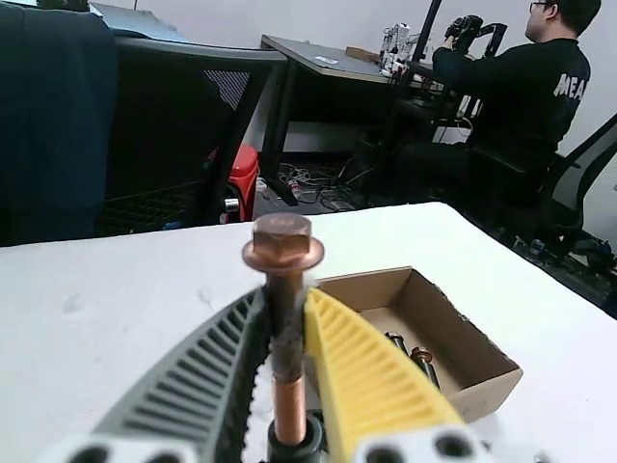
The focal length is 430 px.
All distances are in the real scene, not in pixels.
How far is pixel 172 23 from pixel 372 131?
3.887 ft

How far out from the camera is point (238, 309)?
0.118 meters

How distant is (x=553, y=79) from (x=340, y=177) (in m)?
1.158

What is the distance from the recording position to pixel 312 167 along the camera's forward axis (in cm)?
254.4

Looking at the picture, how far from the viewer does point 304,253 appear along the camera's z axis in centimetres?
11.5

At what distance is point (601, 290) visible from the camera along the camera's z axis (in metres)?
2.128

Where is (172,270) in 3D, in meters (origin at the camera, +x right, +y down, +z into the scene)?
(-0.139, 0.039, 0.437)

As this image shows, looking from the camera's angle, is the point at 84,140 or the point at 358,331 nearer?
the point at 358,331

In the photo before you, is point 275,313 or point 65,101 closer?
point 275,313

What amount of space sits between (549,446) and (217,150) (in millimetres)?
595

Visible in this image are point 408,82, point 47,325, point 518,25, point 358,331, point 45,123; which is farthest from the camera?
point 518,25

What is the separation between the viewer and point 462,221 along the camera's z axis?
72.1cm

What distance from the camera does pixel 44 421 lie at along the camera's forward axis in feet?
0.924

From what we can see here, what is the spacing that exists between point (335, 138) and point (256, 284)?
7.246ft

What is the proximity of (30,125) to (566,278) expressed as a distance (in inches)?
91.04

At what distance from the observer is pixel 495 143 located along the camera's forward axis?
175.4 centimetres

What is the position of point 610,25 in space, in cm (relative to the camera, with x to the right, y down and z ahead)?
(147.4, -101.0, 211.5)

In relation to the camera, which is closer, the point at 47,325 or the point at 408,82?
the point at 47,325

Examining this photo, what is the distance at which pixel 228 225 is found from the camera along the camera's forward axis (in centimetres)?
53.4

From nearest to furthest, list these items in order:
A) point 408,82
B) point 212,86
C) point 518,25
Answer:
point 212,86 → point 408,82 → point 518,25

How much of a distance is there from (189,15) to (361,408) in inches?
84.16

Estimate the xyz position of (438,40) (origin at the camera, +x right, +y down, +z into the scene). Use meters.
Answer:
(0.732, -1.095, 2.501)

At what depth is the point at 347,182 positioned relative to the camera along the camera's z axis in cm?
241.0
